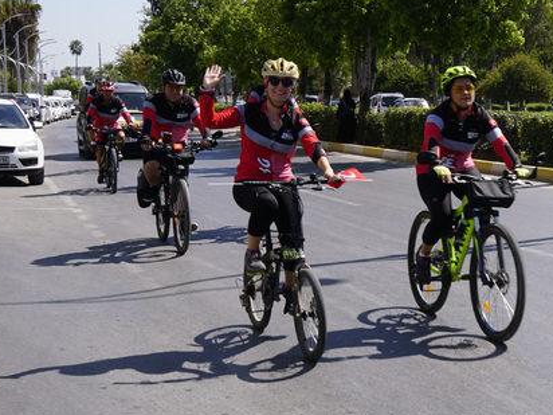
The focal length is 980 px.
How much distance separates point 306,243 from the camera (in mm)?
10249

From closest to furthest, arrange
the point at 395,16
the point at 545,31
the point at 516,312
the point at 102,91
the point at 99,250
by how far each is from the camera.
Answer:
the point at 516,312 → the point at 99,250 → the point at 102,91 → the point at 395,16 → the point at 545,31

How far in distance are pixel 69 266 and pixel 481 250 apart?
13.6 feet

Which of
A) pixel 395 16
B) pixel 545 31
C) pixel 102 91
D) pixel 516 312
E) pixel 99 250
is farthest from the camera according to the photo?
pixel 545 31

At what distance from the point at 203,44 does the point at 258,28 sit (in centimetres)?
1404

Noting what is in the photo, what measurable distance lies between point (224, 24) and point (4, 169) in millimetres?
29451

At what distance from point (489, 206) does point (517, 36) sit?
17.8 metres

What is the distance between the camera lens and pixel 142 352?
19.4 feet

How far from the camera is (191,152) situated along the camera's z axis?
10.1m

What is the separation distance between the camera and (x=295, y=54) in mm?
34435

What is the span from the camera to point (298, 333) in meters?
5.80

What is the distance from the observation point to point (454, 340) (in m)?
6.24

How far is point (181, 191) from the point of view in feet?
31.9

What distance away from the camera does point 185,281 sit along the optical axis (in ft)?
27.0

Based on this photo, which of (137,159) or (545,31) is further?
(545,31)

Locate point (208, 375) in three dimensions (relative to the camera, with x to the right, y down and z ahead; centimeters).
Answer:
(-38, 93, 545)

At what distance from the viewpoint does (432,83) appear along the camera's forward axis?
24.7m

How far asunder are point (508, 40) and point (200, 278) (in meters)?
16.4

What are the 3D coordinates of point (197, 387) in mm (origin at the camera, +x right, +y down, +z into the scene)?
(-420, 961, 5230)

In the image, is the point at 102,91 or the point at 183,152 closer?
the point at 183,152

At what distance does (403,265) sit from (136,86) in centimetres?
2065

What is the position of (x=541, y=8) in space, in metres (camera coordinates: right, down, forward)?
(17.60, -13.20, 65.88)

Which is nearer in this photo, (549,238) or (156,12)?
(549,238)
